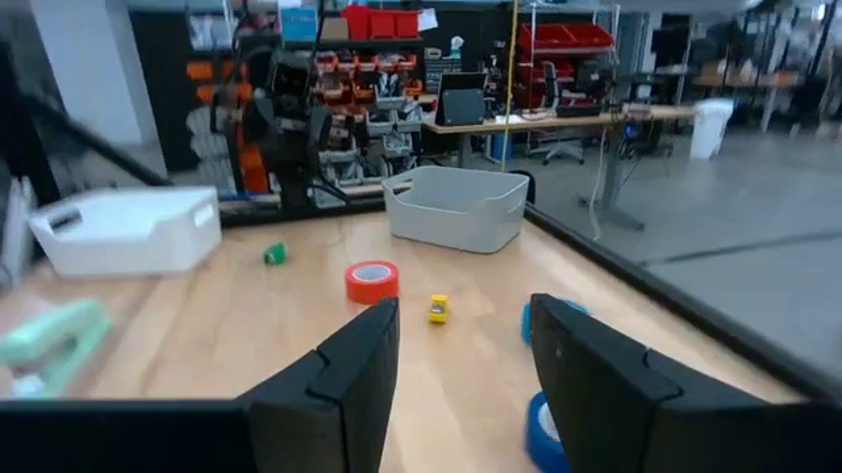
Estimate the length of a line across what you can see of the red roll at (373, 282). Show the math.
Physical size ≈ 5.7 cm
Edges: (346, 282), (397, 282)
Apparent size = 397 - 346 = 51 px
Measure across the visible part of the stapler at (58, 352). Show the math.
Physical size ≈ 6.1 cm
Edges: (41, 314), (71, 379)
Apparent size = sqrt((71 - 41)^2 + (379 - 314)^2) = 72 px
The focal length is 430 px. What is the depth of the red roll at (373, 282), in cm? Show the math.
Depth = focal length * physical size / apparent size = 430 * 5.7 / 51 = 48.1 cm
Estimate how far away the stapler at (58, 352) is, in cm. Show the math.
Depth = focal length * physical size / apparent size = 430 * 6.1 / 72 = 36.4 cm
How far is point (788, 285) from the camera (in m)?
2.160
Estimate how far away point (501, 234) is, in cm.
57.9
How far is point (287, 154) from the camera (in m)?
0.683
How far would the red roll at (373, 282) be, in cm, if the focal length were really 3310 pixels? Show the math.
Depth = focal length * physical size / apparent size = 3310 * 5.7 / 51 = 369.9 cm
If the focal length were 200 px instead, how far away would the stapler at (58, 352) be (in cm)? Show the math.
Depth = focal length * physical size / apparent size = 200 * 6.1 / 72 = 16.9 cm
